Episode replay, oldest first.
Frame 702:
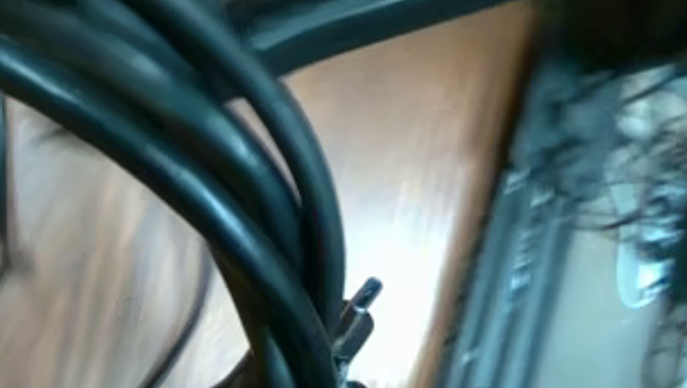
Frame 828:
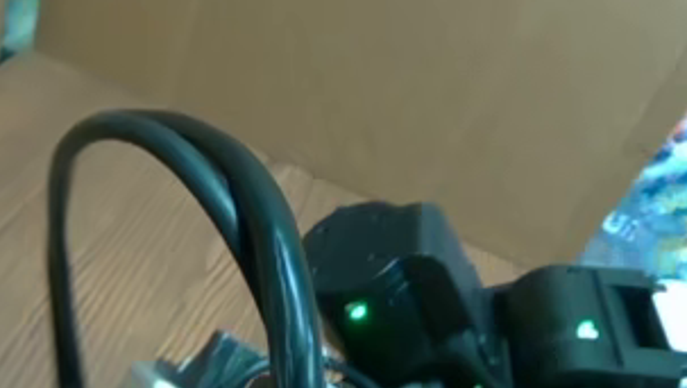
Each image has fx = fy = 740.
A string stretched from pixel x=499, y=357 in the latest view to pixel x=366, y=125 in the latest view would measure 65.7 cm.
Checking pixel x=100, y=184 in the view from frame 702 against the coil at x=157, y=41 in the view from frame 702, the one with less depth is the coil at x=157, y=41 in the view from frame 702.
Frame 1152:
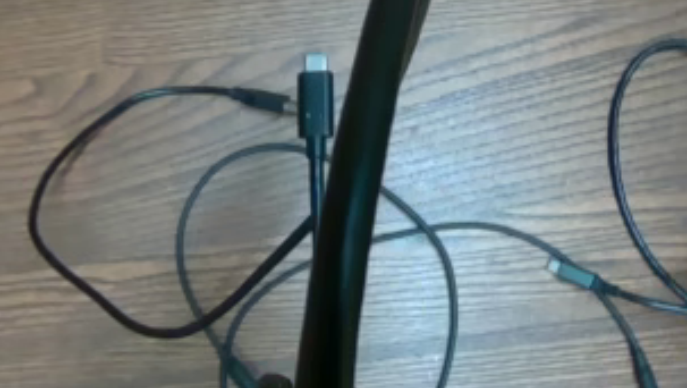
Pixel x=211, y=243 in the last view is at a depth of 46.2 cm.
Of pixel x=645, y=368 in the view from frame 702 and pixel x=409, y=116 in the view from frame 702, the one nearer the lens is pixel x=409, y=116 in the view from frame 702.
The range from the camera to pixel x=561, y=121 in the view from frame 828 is 92.8 cm.
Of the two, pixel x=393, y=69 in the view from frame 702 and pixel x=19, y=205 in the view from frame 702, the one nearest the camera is pixel x=19, y=205 in the view from frame 702.
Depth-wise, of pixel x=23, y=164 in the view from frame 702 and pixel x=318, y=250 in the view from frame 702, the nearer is pixel x=318, y=250 in the view from frame 702.
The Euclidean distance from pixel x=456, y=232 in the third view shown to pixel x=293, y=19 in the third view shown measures 17.3 cm.
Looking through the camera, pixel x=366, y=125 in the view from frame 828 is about 98.4 cm away.
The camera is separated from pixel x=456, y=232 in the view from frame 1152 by 47.0 cm.
